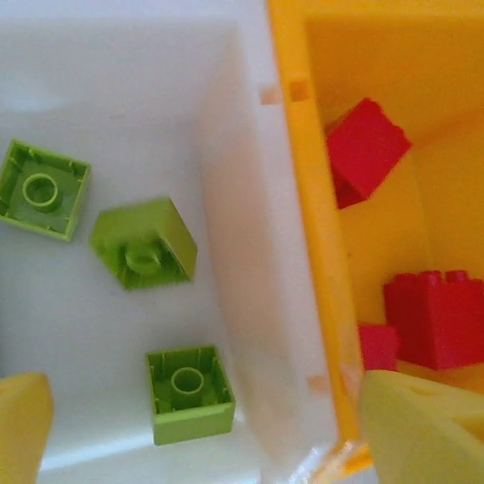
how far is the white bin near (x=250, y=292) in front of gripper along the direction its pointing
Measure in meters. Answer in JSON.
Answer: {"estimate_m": 0.05}
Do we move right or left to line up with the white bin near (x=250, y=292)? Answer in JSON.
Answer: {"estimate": "right"}
